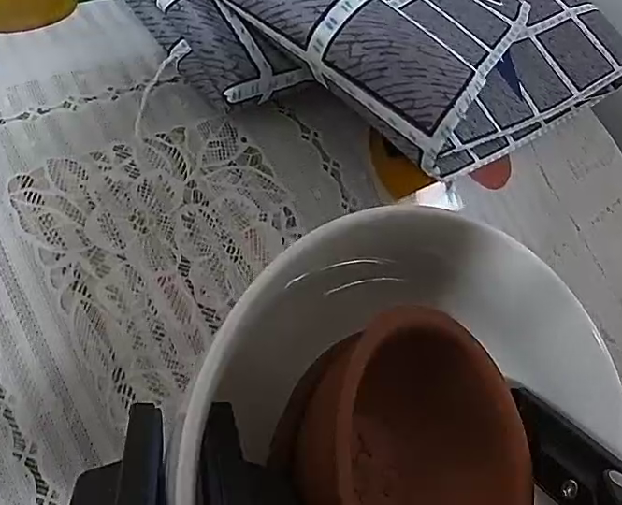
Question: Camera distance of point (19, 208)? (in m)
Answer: ~0.144 m.

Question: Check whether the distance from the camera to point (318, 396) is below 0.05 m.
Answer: No.

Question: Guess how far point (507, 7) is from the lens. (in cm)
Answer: ~26.0 cm.

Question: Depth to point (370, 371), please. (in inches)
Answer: ~5.0 in.

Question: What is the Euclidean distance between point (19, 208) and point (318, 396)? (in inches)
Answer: ~3.9 in.

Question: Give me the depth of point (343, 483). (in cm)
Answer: ~9.2 cm.

